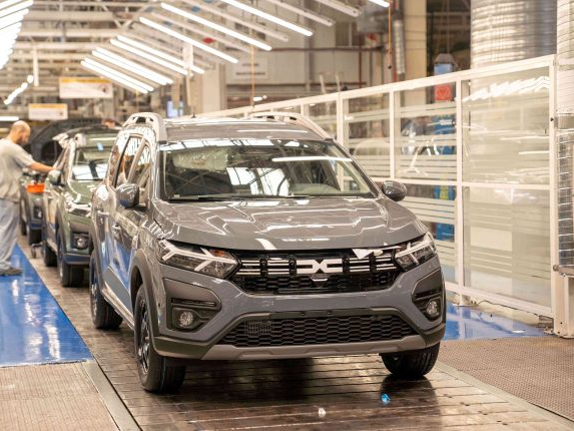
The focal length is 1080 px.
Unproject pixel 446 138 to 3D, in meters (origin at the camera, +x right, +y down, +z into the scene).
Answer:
(1.55, -0.75, 10.52)

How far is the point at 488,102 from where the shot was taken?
9.91 metres

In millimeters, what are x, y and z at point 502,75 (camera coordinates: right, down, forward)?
(1914, -1242, 9611)

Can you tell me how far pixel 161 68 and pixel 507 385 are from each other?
61.7 feet

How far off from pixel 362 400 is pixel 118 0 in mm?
18062

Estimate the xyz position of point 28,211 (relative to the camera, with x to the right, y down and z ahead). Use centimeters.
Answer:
(-412, -6, 1718)

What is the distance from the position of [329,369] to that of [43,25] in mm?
21176

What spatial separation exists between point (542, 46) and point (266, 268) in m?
6.65

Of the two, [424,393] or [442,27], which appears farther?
[442,27]

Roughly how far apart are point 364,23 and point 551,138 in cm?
1604

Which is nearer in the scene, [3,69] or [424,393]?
[424,393]

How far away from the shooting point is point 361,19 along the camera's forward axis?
24172 mm

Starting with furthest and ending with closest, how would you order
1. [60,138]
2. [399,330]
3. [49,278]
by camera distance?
1. [60,138]
2. [49,278]
3. [399,330]

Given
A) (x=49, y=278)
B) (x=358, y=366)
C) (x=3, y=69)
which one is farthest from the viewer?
(x=3, y=69)

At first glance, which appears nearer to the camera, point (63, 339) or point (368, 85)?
point (63, 339)

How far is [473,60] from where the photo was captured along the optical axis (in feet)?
40.7

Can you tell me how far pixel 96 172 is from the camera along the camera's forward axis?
519 inches

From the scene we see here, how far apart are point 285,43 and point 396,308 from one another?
31598 millimetres

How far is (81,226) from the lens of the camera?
11.9 m

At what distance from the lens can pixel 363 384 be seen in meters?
6.95

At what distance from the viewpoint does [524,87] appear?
921 cm

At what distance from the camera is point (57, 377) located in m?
7.29

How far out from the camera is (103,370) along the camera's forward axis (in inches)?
295
